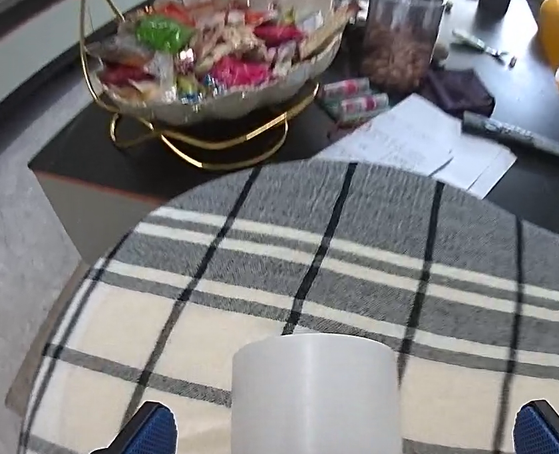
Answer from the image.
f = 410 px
Operator: Give me the depth of the spot at (241,372).
A: 145 mm B: 66 mm C: 30 mm D: 319 mm
Robot: A
Operator: Give me the depth of the spot at (38,240).
A: 917 mm B: 613 mm C: 274 mm D: 410 mm
Robot: A
Operator: Give me the depth of the spot at (172,1).
A: 875 mm B: 471 mm
Robot: B
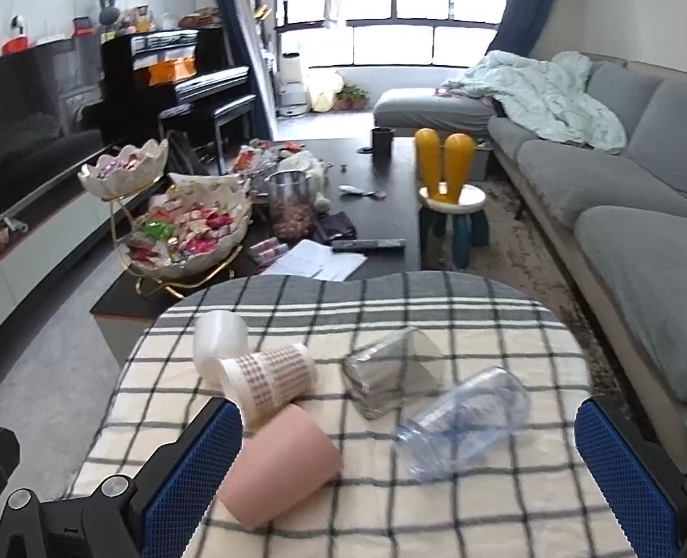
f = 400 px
Operator: Give me the depth of the spot at (609,245).
A: 1856 mm B: 1259 mm C: 854 mm
Robot: C
Operator: Give me the depth of the spot at (183,284).
A: 1001 mm B: 1981 mm C: 711 mm D: 1408 mm
Robot: C
Operator: Give me the depth of the spot at (154,25).
A: 3680 mm B: 6221 mm C: 1287 mm D: 2176 mm
Robot: D
